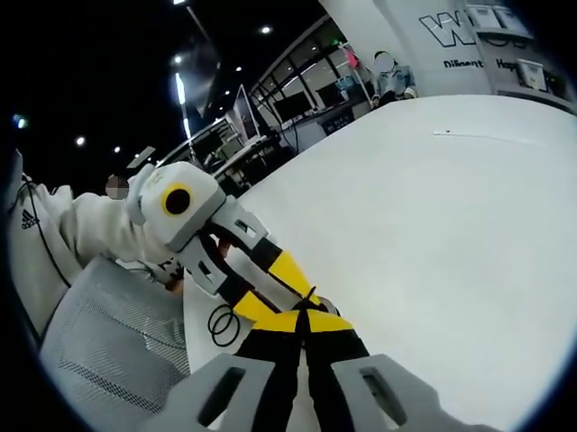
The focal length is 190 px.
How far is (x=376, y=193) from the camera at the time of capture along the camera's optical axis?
0.801 feet

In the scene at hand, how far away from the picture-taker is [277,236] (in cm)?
28.7

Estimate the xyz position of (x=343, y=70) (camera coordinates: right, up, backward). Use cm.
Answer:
(82.7, 269.6, -256.8)

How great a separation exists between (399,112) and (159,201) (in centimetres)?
77.0

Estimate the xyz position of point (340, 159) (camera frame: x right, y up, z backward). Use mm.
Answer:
(100, 141, -417)

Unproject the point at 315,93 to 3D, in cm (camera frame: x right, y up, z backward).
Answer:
(38.7, 271.0, -338.5)

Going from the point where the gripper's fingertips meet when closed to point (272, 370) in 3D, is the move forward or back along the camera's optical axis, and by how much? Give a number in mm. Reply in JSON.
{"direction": "back", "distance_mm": 77}

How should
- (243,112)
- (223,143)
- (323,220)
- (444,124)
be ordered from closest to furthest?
1. (323,220)
2. (444,124)
3. (243,112)
4. (223,143)

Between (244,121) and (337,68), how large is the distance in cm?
314.6

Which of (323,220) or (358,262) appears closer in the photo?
(358,262)

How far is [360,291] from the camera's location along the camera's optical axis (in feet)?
0.482

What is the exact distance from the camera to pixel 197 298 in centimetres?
25.6

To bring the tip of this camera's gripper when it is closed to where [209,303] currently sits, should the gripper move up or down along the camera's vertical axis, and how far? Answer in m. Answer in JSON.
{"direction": "down", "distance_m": 0.055}

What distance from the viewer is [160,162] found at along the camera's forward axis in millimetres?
4096

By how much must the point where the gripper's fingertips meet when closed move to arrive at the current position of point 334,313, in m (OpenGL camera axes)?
(0.024, -0.006, -0.001)

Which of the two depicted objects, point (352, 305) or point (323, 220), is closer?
point (352, 305)

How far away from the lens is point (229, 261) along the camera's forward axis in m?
0.296

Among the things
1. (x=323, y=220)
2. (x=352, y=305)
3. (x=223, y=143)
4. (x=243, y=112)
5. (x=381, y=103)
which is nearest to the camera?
(x=352, y=305)

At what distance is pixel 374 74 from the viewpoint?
5.360 ft

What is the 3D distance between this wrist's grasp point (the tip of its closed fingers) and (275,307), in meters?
0.023

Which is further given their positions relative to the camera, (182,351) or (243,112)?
(243,112)

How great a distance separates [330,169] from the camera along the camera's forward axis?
15.63 inches

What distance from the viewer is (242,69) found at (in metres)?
3.315

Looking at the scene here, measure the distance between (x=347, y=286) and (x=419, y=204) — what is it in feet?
0.409

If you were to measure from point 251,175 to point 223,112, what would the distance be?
2.350m

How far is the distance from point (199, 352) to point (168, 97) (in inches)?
164.57

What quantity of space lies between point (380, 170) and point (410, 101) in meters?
0.751
